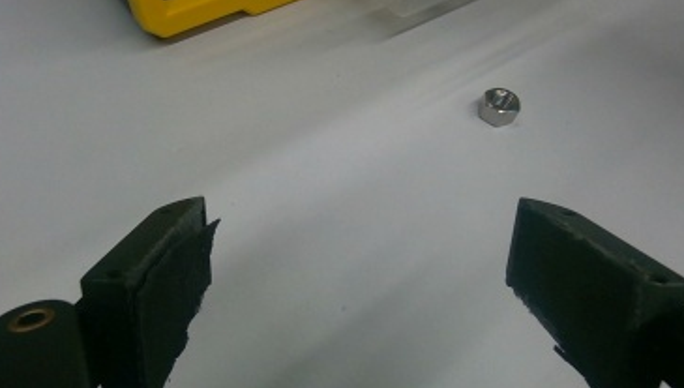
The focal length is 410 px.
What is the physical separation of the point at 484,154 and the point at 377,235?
0.087 meters

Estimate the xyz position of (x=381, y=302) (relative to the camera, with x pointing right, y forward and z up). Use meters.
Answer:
(0.019, 0.195, -0.052)

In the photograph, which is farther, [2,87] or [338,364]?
[2,87]

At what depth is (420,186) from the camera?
23.2cm

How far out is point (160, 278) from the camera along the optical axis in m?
0.071

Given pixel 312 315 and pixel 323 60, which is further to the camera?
pixel 323 60

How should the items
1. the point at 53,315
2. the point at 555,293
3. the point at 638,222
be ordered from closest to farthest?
1. the point at 53,315
2. the point at 555,293
3. the point at 638,222

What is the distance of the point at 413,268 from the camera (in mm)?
205

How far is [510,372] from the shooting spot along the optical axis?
0.183 meters

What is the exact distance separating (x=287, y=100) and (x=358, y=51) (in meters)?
0.068

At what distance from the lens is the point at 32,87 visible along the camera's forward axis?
250mm

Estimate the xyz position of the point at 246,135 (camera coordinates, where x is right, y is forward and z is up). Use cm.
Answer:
(-5.7, 24.2, 3.5)

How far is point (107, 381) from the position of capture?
66mm

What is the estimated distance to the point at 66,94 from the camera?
249mm

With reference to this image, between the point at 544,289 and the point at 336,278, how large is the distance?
123mm

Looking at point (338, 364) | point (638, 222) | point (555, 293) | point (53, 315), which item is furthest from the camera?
point (638, 222)

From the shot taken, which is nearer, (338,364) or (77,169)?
(338,364)

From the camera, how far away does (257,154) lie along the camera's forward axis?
23.5 cm

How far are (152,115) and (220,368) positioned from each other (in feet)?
0.514

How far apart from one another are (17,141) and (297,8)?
208 mm

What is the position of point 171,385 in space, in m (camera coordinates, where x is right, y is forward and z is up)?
(-0.073, 0.169, -0.081)

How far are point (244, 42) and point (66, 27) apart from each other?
12.9 centimetres

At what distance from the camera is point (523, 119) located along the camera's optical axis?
0.871 ft
